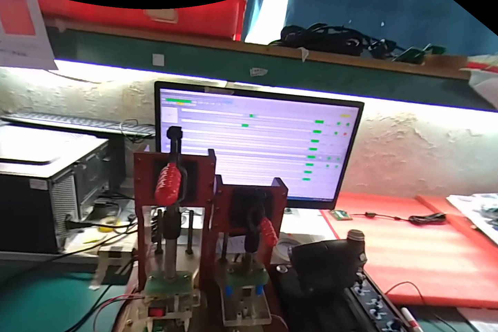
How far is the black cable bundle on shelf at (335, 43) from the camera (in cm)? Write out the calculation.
Edges: (280, 32), (403, 49)
Physical size ~ 27.0 cm
Size in the image = sqrt((403 - 280)**2 + (49 - 32)**2) = 124 px
Focal length ~ 260 px
Depth = focal length * physical size / size in the image = 260 * 27.0 / 124 = 56.6 cm
